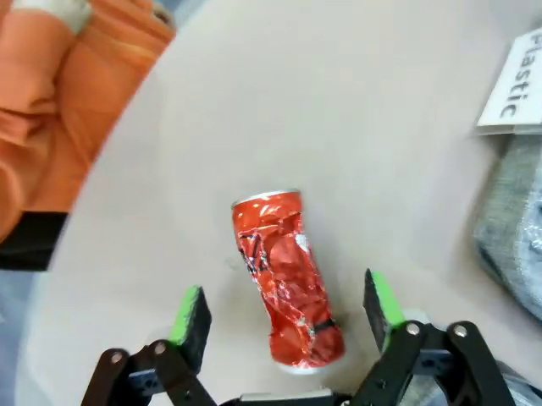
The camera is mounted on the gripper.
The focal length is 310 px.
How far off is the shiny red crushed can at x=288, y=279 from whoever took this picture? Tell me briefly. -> The range from the camera to the shiny red crushed can at x=288, y=279 is 19 centimeters.
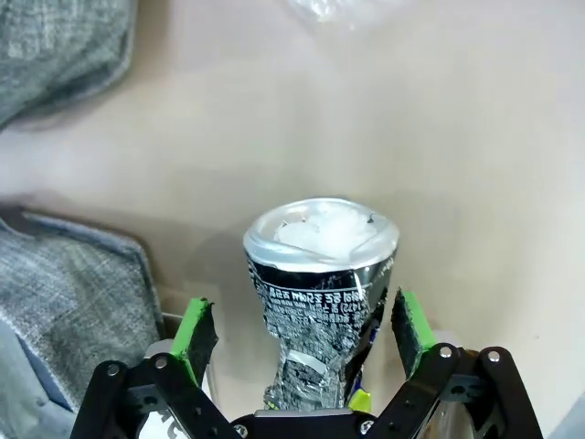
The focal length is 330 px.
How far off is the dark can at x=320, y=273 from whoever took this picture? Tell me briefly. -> The range from the camera to the dark can at x=320, y=273 is 10 centimeters.
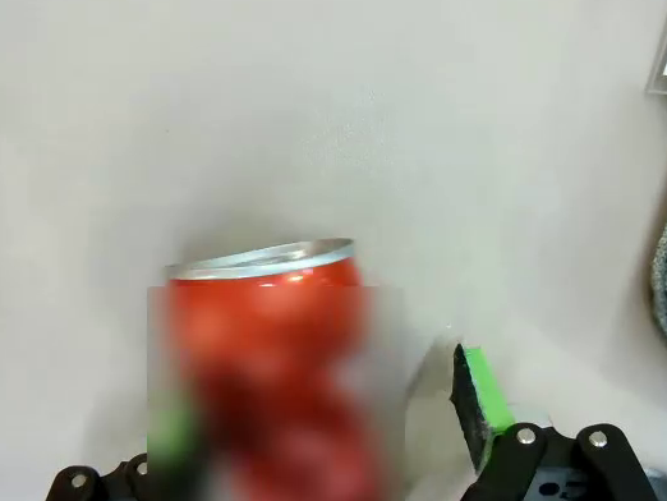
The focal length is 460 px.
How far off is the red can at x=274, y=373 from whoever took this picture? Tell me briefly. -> The range from the camera to the red can at x=274, y=373 is 10 centimeters.
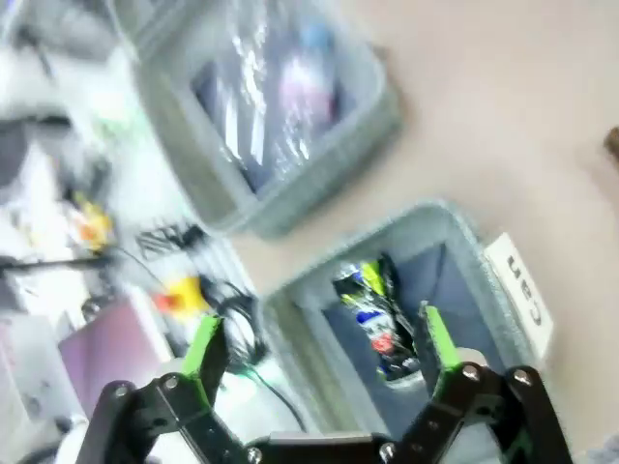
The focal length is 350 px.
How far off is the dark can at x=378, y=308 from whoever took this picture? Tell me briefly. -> The range from the camera to the dark can at x=378, y=308 is 32 centimeters.
